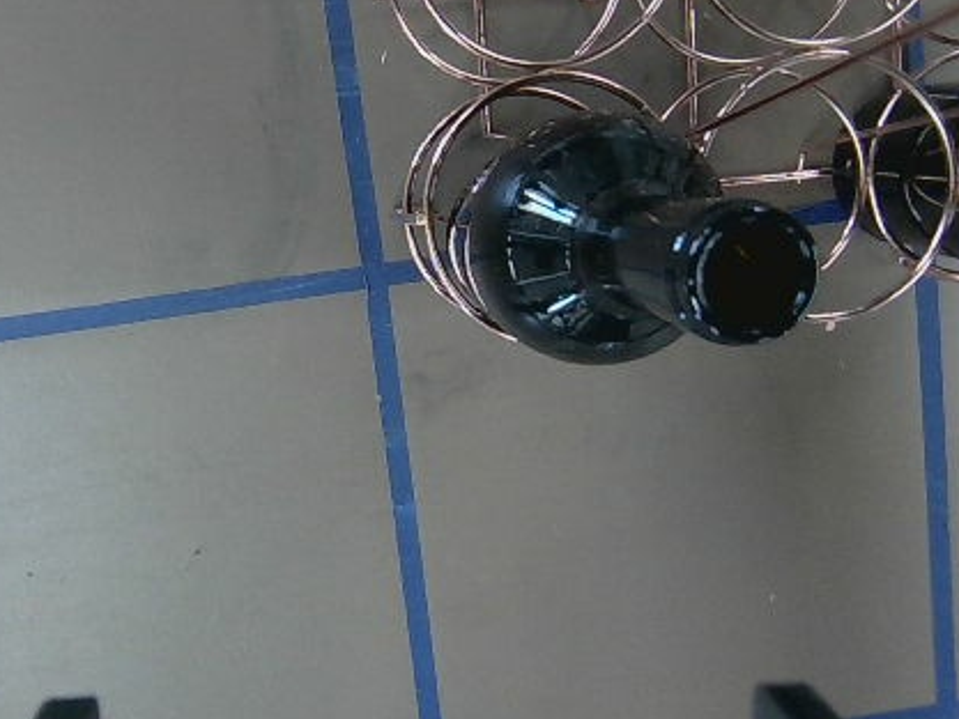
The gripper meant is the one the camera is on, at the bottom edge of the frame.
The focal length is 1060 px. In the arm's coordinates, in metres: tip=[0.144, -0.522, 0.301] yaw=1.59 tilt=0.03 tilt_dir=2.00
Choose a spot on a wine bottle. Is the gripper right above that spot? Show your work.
Wine bottle: pixel (603, 246)
Spot straight below the gripper: (352, 401)
Gap right in the image ≈ 0.055 m
Gap up in the image ≈ 0.068 m
Image right, in the arm's axes = (cos(yaw), sin(yaw)) = (cos(1.59), sin(1.59)) = (-0.019, 1.000)
Image up, in the arm's axes = (-sin(yaw), cos(yaw)) = (-1.000, -0.019)
Move = gap right * image right + gap up * image up = 0.055 * (-0.019, 1.000) + 0.068 * (-1.000, -0.019) = (-0.069, 0.054) m
Target = tip + move = (0.144, -0.522) + (-0.069, 0.054) = (0.075, -0.468) m
Length of the move = sqrt((-0.069)^2 + 0.054^2) = 0.088 m
Lined up (within 0.02 m)? 0.088 >= 0.02, so no
